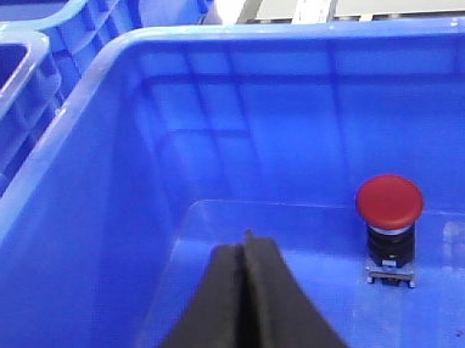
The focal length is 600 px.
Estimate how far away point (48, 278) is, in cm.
31.3
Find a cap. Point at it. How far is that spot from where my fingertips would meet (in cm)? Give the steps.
Where the fingertips would meet: at (248, 288), depth ≈ 11.7 cm
Cap: at (390, 201), depth ≈ 35.5 cm
Ahead = object depth − fingertip depth = 35.5 − 11.7 = 23.8 cm
Right of the fingertips ≈ 9.0 cm
Down from the fingertips ≈ 1.4 cm
Distance = √(ahead² + right² + down²) = √(23.8² + 9.0² + 1.4²) = 25.5 cm
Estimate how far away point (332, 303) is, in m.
0.400
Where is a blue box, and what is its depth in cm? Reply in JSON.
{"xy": [203, 134], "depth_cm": 43.1}
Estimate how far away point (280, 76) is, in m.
0.375
